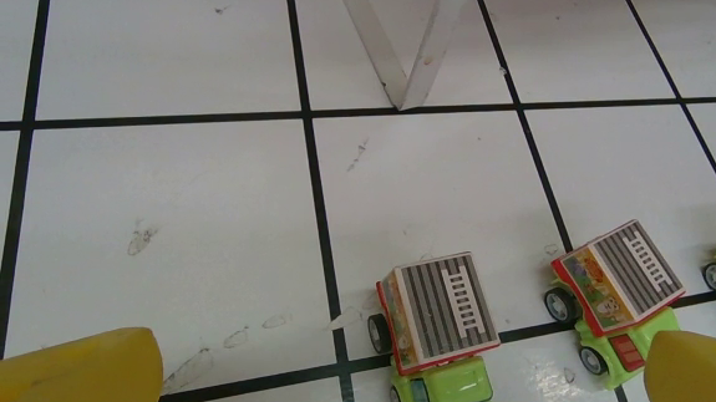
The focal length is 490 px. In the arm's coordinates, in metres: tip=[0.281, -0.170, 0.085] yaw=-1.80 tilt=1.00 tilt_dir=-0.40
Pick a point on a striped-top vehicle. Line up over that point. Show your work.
Striped-top vehicle: pixel (436, 314)
Where the gripper would land: (340, 393)
Gap right in the picture ≈ 0.020 m
Gap up in the picture ≈ 0.018 m
Picture right, in the arm's axes = (cos(yaw), sin(yaw)) = (cos(-1.80), sin(-1.80)) = (-0.227, -0.974)
Picture up, in the arm's axes = (-sin(yaw), cos(yaw)) = (0.974, -0.227)
Move = gap right * picture right + gap up * picture up = 0.020 * (-0.227, -0.974) + 0.018 * (0.974, -0.227) = (0.013, -0.024) m
Goal = tip + move = (0.281, -0.170) + (0.013, -0.024) = (0.294, -0.194) m
Length of the move = sqrt(0.013^2 + (-0.024)^2) = 0.027 m
Lined up already (within 0.02 m)? 0.027 >= 0.02, so no
